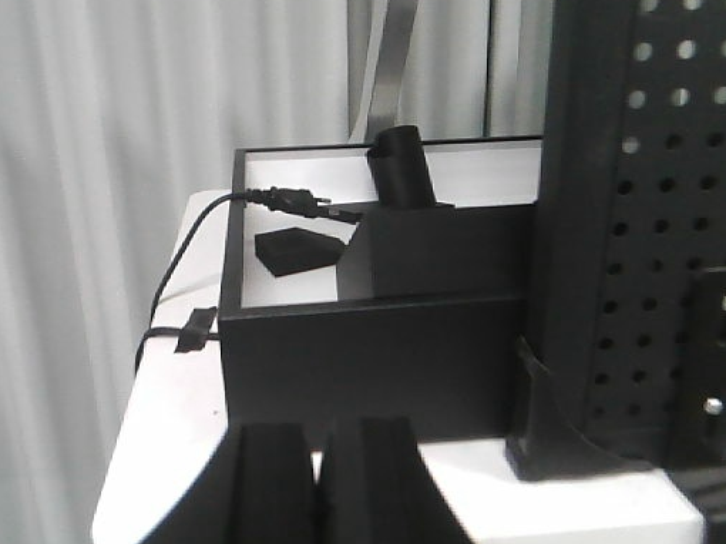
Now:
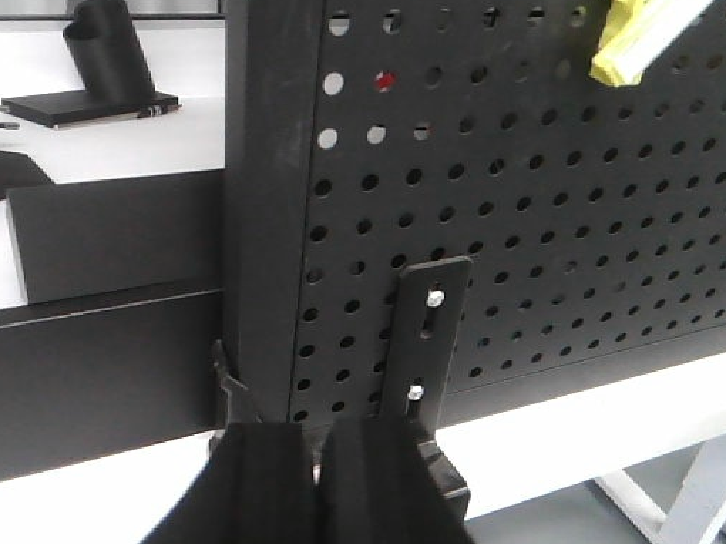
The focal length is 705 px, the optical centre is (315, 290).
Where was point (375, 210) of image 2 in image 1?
[672, 211]
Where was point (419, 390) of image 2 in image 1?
[716, 405]
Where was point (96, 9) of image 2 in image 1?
[392, 135]
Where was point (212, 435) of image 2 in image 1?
[508, 437]
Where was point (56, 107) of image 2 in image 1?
[359, 209]
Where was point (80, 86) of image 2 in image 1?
[375, 198]
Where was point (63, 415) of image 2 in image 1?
[387, 396]
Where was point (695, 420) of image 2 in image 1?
out of view
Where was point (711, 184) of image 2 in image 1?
out of view
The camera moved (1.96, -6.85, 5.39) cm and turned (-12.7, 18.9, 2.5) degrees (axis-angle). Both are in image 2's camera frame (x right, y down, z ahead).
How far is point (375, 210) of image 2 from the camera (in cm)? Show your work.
Same point in image 1: (672, 211)
Lens distortion: small
Without the rotation = (672, 211) rotated by (12.7, -18.9, -2.5) degrees = (416, 51)
Shift in y = 51 - 210 = -159 px
Pixels from centre = 51 - 290 = -239 px
Depth = (focal length * move down - pixels from centre * move ahead) / shift = (705 * (-6.85) - (-239) * 5.39) / (-159) = (-4829.25 - (-1288.21)) / (-159) = -3541.04 / (-159) = 22.3 cm
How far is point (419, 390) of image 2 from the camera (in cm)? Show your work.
Same point in image 1: (716, 405)
Lens distortion: small
Without the rotation = (716, 405) rotated by (12.7, -18.9, -2.5) degrees = (447, 232)
Shift in y = 232 - 390 = -158 px
Pixels from centre = 232 - 290 = -58 px
Depth = (focal length * move down - pixels from centre * move ahead) / shift = (705 * (-6.85) - (-58) * 5.39) / (-158) = (-4829.25 - (-312.62)) / (-158) = -4516.63 / (-158) = 28.6 cm
